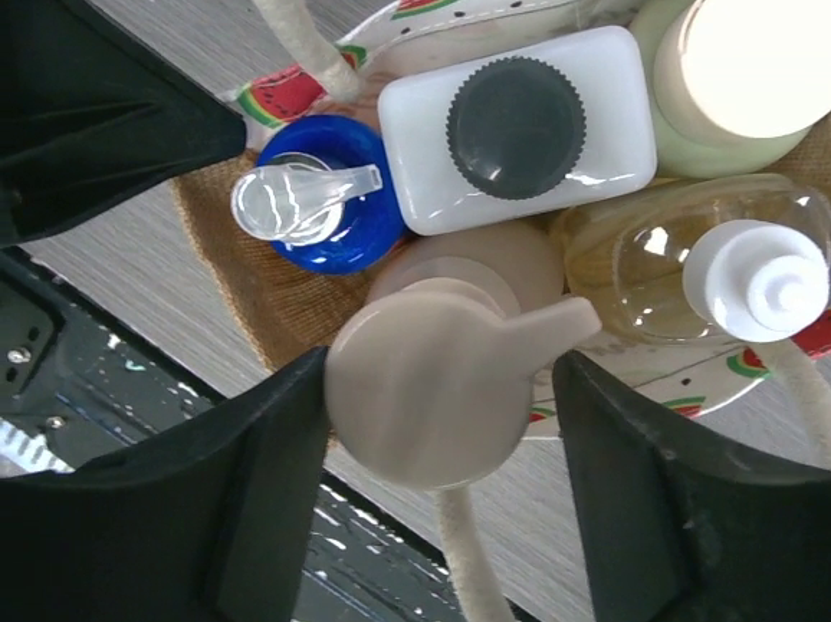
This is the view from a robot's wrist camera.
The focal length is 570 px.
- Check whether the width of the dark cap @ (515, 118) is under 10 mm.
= No.
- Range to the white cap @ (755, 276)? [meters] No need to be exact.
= 0.13
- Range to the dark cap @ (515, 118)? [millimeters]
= 139
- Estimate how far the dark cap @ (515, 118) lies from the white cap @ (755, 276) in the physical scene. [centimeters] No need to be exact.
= 7
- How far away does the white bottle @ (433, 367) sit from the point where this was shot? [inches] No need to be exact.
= 5
